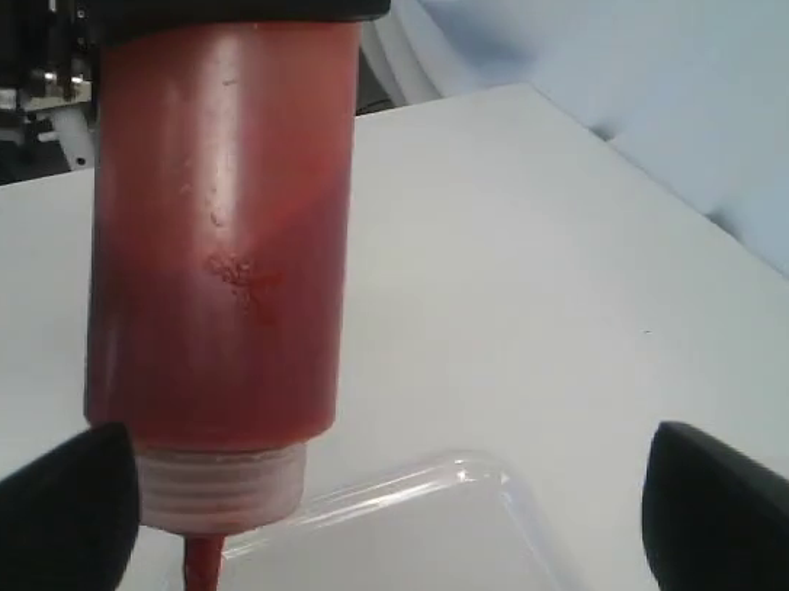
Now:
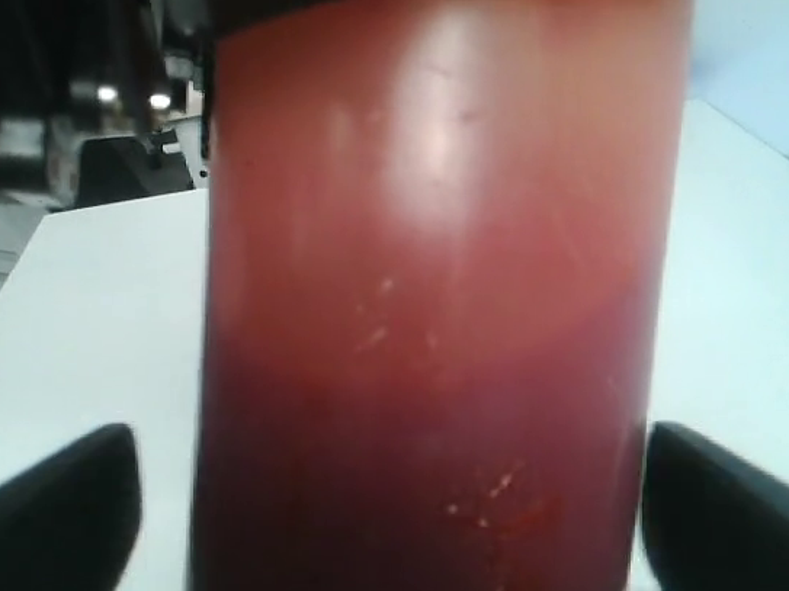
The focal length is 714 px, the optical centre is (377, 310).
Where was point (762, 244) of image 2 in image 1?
[563, 198]
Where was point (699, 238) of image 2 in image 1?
[516, 196]
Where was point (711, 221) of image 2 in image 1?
[526, 182]
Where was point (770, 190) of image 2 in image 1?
[574, 156]
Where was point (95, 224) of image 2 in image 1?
out of view
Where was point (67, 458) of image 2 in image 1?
on the gripper
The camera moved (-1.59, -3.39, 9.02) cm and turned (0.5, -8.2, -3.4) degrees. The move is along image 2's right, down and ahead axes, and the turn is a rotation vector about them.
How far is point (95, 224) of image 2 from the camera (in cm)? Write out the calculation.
Same point in image 1: out of view, so can't triangulate
Depth by eye ≈ 71.1 cm
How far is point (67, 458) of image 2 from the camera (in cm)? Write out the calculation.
Same point in image 1: it moves with the camera, so can't triangulate
Depth by eye ≈ 10.8 cm
